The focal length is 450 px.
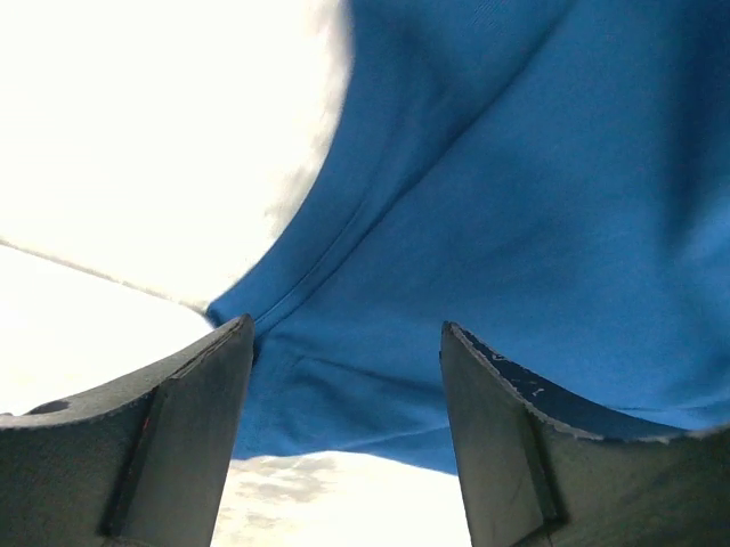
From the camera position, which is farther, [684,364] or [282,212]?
[684,364]

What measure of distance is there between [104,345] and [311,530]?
0.595ft

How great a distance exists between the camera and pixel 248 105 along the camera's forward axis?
14.2cm

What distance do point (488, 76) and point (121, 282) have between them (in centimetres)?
15.6

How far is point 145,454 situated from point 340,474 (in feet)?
0.642

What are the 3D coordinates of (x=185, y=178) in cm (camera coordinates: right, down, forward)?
(-6.2, -3.4, 15.6)

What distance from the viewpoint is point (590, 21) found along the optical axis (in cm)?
12.8

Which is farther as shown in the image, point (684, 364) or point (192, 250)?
point (684, 364)

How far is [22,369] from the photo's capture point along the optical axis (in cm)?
20.5

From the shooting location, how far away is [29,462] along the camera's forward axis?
52 millimetres

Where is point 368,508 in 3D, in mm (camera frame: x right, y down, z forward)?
(3, 144, 274)

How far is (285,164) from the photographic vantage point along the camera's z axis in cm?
15.4

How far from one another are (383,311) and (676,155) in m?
0.118

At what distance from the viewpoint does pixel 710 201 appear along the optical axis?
0.160 m

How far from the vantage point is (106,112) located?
0.469 ft

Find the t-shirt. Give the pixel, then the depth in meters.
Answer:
(514, 206), 0.158 meters

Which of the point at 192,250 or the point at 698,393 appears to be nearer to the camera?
the point at 192,250

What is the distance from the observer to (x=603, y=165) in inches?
5.96
